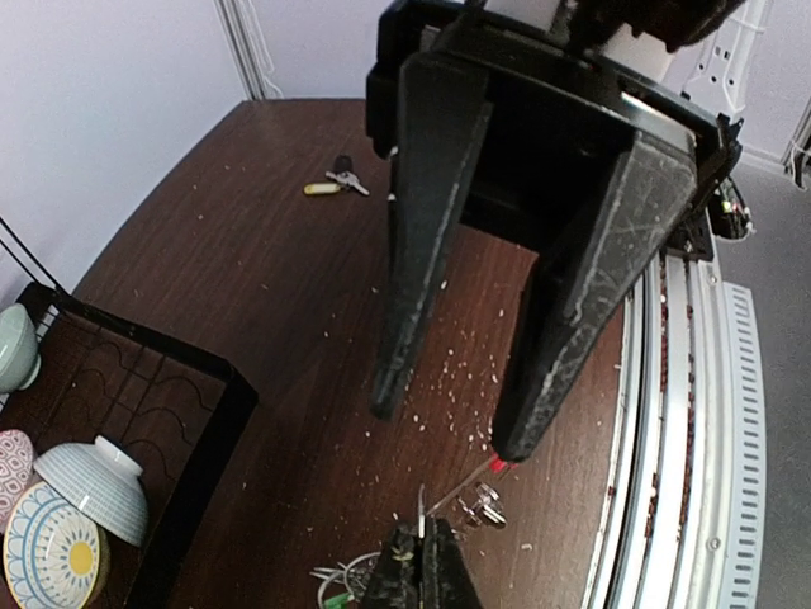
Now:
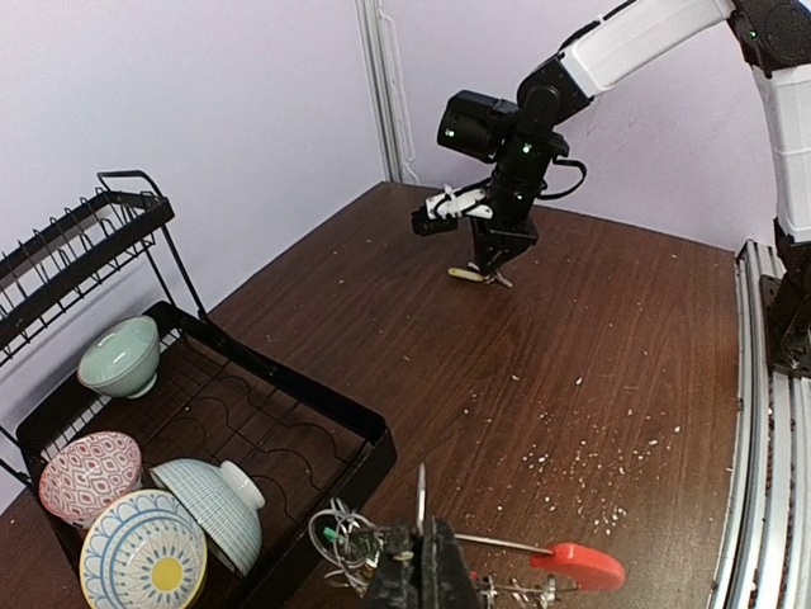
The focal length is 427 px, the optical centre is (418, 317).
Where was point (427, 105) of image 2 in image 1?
[278, 14]
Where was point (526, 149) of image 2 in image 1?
moved
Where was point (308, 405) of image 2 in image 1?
[173, 358]
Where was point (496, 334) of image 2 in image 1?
[354, 245]
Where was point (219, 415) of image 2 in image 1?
[99, 385]
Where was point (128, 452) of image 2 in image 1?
[25, 447]
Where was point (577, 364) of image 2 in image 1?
hidden
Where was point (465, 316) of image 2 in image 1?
[322, 231]
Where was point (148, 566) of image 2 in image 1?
[65, 554]
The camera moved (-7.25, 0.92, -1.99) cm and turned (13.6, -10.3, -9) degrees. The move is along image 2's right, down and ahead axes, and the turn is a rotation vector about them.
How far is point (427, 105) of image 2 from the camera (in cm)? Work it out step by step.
Same point in image 1: (278, 14)
Lens distortion: too large to triangulate
Depth ~ 78.3 cm
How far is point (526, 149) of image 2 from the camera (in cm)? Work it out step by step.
Same point in image 1: it moved, so can't triangulate
Depth ~ 40.8 cm
